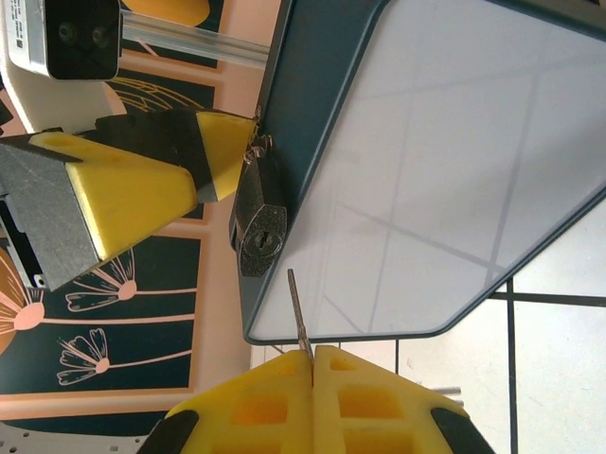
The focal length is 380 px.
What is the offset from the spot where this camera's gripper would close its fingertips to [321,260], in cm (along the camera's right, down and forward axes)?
(0.6, -2.2, 5.9)

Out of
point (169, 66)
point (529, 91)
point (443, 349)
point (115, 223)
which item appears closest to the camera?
point (529, 91)

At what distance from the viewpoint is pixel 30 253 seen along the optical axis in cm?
15.2

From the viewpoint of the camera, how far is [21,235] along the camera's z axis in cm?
14.9

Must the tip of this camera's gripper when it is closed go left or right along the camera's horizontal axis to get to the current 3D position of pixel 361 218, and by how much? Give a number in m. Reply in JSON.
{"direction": "right", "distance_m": 0.019}

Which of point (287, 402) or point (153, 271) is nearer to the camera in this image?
point (287, 402)

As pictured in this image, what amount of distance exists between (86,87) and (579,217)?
24.6 centimetres

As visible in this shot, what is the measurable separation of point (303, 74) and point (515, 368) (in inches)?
6.51

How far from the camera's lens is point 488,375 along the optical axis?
19.3 centimetres

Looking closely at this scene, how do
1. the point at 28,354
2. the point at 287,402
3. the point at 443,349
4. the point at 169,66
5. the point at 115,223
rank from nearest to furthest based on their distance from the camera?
the point at 287,402, the point at 115,223, the point at 443,349, the point at 28,354, the point at 169,66

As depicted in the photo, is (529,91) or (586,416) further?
(586,416)

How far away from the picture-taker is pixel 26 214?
134 mm

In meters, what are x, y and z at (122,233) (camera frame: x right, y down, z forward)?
(-0.063, 0.001, 0.130)

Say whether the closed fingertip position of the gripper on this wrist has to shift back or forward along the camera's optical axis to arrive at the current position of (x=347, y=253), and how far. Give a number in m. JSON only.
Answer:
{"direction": "forward", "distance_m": 0.059}

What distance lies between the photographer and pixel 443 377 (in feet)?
0.73

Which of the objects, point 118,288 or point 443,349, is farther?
point 118,288

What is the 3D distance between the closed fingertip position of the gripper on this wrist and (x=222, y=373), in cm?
75.3

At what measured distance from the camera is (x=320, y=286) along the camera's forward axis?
0.544 feet

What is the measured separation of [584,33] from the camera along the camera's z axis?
9.6 cm

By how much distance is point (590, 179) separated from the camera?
0.14 m

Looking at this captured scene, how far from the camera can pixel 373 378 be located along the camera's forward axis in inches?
2.87

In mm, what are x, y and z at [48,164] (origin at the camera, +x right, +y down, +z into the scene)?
(-84, -22, 123)

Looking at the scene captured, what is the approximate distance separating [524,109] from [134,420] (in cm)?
83.4

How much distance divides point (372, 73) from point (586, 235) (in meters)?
0.12

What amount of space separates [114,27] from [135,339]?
0.67m

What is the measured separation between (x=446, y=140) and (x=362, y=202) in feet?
0.11

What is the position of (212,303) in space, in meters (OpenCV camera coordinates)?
(-0.187, 0.150, 0.777)
